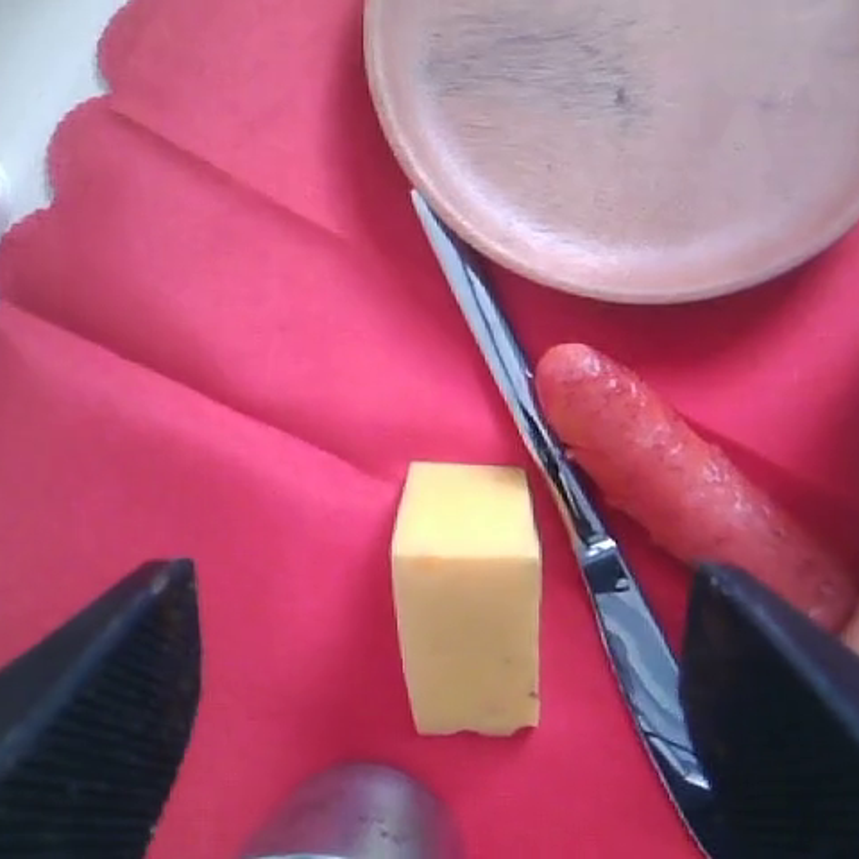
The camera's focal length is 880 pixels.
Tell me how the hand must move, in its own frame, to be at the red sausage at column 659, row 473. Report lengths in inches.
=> Move 2.1 in to the right, 0.9 in down and 3.7 in forward.
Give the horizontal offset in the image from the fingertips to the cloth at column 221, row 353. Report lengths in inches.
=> 2.5 in to the left or so.
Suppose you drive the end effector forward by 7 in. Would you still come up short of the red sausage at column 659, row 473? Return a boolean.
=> False
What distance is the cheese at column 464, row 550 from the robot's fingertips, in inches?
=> approx 3.1 in
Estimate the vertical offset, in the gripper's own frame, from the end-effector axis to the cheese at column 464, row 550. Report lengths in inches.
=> The up/down offset of the cheese at column 464, row 550 from the tool axis, in the gripper frame, is 1.2 in down.
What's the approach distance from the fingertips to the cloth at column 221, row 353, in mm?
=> Approximately 134 mm.
